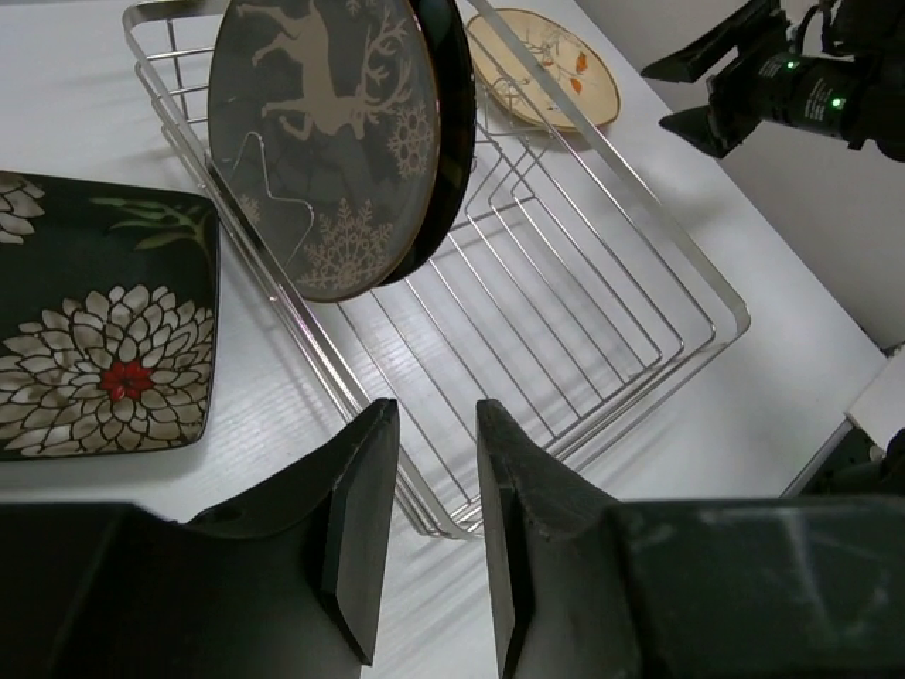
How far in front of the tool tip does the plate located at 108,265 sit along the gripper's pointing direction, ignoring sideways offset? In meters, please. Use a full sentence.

Projected onto the approach axis, the distance from the fingertips to the plate located at 108,265 comes to 0.199 m.

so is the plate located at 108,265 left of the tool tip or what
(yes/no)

yes

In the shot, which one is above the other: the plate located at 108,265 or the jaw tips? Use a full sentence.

In the shot, the plate located at 108,265 is above the jaw tips.

